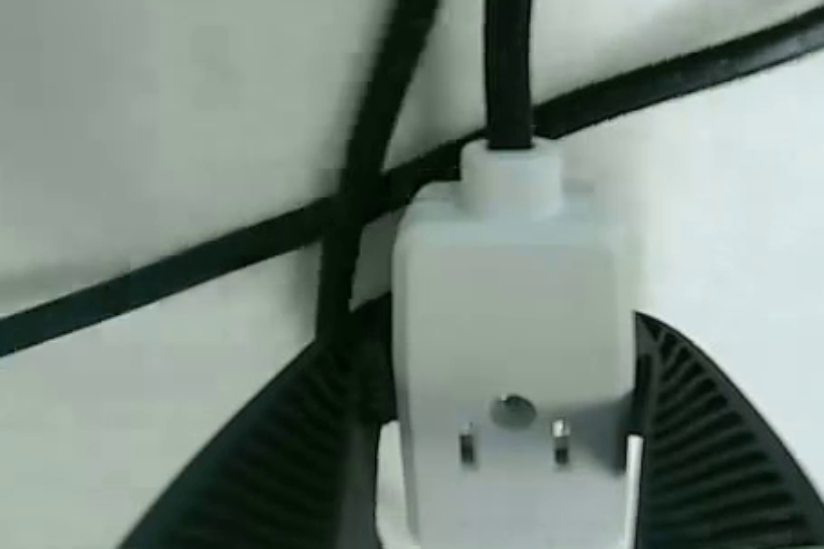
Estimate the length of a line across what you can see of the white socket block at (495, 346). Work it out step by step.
Physical span ~ 3.0 cm
Endpoints: (393, 346), (634, 346)
Span in pixels = 634 - 393 = 241 px
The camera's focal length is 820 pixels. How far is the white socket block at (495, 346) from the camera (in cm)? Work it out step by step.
Depth = focal length * physical span / span in pixels = 820 * 3.0 / 241 = 10.2 cm
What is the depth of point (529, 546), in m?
0.112
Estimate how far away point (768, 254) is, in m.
0.126
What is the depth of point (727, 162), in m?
0.119
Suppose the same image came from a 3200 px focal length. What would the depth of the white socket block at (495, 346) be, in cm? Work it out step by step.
Depth = focal length * physical span / span in pixels = 3200 * 3.0 / 241 = 39.8 cm
